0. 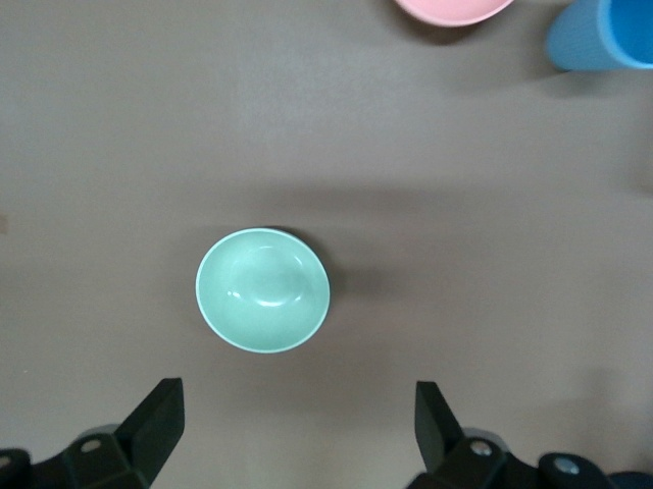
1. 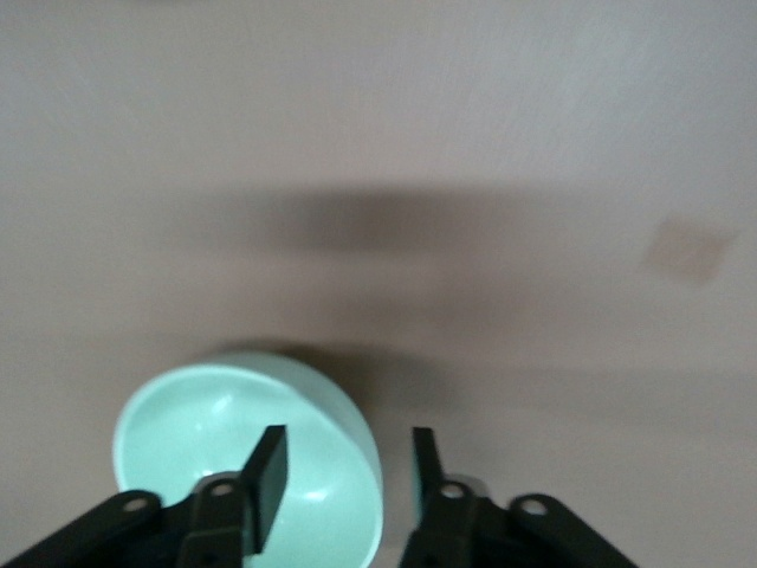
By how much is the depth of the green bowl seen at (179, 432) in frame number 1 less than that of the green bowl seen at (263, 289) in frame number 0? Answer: 7.6 inches
